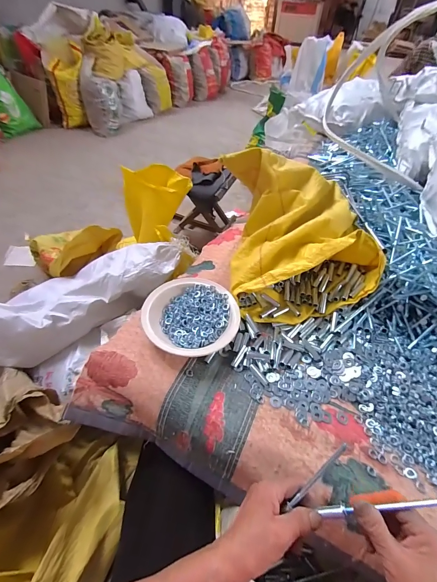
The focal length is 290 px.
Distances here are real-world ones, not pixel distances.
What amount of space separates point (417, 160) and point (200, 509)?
992 millimetres

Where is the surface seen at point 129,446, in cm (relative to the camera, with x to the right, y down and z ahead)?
(-25.2, 44.1, 82.4)

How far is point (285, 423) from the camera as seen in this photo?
45.4cm

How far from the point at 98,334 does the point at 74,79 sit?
2.159 meters

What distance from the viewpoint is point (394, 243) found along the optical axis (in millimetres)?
641

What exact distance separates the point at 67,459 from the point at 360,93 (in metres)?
1.615

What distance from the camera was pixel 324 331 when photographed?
1.859 ft

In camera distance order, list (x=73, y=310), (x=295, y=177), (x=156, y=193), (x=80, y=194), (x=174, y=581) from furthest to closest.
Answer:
(x=80, y=194)
(x=156, y=193)
(x=73, y=310)
(x=295, y=177)
(x=174, y=581)

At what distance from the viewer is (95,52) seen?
204.2 cm

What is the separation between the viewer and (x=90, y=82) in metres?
2.093

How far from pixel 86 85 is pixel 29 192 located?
100.8 centimetres

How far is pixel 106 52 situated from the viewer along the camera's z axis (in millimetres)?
2075

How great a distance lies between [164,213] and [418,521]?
1.143 meters

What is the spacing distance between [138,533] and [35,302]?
73.2 centimetres

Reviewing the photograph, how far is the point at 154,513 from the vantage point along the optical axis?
45.4cm

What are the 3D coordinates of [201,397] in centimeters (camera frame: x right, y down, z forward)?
(-2.7, 17.0, 46.4)

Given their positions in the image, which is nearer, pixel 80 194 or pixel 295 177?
pixel 295 177

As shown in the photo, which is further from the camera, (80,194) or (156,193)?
(80,194)

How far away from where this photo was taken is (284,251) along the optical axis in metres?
0.596

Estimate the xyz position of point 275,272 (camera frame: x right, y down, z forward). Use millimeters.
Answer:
(108, -35, 553)

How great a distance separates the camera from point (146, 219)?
47.49 inches

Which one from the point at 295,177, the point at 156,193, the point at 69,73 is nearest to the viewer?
the point at 295,177

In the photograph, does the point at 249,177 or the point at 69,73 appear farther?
the point at 69,73
